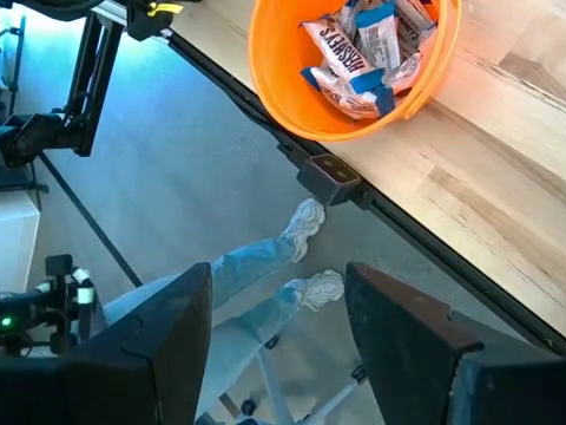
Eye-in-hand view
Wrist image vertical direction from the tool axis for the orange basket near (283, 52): Up.
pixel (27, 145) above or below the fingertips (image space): Above.
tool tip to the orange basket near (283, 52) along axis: 262 mm.
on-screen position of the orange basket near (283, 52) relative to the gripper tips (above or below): Above.
